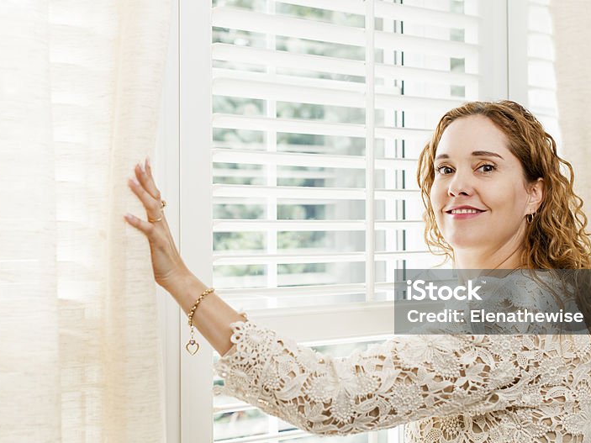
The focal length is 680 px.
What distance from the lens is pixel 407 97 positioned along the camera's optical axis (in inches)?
57.6

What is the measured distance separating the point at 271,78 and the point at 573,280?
69 cm

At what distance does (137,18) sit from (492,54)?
2.98 feet

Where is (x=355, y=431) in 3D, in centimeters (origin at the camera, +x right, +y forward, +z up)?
(9, 103, -32)

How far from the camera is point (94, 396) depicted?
3.35ft

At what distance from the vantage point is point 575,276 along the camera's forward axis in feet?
4.26

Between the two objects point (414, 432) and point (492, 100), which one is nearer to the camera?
point (414, 432)

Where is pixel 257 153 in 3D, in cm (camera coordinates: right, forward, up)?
(-7, 126, 13)

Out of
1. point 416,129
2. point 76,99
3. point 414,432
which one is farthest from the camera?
point 416,129

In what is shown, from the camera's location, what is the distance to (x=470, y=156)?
1.26 meters

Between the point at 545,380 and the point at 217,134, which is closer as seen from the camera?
the point at 545,380

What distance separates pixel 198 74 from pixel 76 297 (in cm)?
44

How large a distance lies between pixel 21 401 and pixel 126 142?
381 millimetres

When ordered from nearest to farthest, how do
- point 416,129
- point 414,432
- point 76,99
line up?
point 76,99 → point 414,432 → point 416,129

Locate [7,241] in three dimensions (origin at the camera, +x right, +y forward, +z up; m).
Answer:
(-0.37, 0.89, -0.03)

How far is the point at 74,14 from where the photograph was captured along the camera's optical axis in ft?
3.31

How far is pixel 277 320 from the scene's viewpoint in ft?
4.18

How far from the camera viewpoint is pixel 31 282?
35.5 inches

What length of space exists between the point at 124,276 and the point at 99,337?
11cm

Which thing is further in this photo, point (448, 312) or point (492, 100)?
point (492, 100)

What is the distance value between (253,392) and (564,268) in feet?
2.18

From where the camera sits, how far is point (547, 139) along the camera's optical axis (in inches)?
52.4

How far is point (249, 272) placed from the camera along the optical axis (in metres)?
1.37
